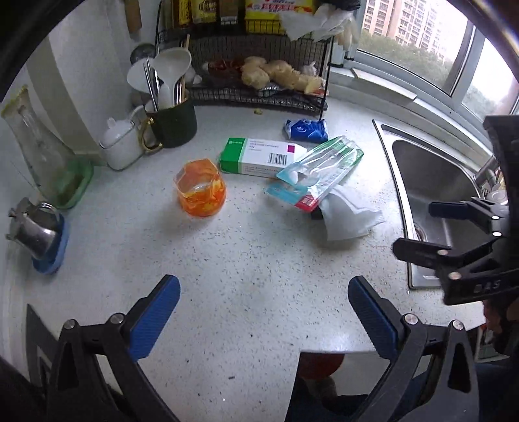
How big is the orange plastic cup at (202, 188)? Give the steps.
True size ≈ 6.0 cm
Edges: (177, 194), (225, 183)
Size in the image = √((225 − 177)² + (194 − 183)²) = 49 px
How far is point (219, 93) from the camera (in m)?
0.364
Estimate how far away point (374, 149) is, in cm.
34.8
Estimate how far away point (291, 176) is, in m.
0.240
